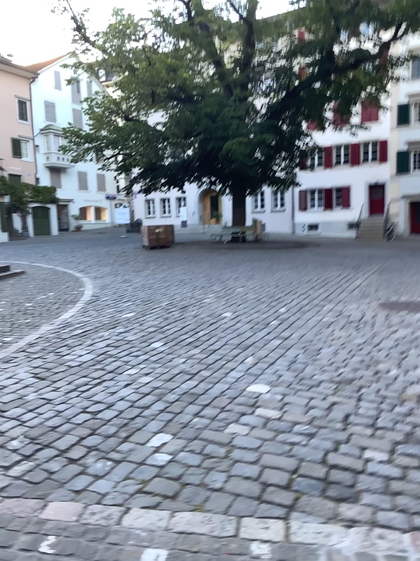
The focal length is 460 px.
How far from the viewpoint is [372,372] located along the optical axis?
3.81 m

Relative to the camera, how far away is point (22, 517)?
213 centimetres

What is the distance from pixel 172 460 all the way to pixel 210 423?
0.51 m

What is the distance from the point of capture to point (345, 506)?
216cm

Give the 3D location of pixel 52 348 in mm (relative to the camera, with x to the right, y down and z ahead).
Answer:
(-1582, 747, 4691)

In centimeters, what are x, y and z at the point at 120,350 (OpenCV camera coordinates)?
(-88, 76, 462)

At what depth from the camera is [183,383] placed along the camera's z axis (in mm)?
3768

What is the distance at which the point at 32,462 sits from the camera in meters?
2.63

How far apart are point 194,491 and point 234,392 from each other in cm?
130

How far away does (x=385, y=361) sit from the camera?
4035mm

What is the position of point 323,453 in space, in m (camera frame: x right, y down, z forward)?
(0.65, 1.01, 2.63)

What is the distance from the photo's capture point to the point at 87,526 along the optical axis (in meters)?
2.06

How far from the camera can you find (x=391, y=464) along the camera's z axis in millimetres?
2488

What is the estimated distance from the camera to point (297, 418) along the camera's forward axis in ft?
10.1

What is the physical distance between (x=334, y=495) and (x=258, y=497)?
1.21 feet

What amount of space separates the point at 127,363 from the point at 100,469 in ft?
5.71
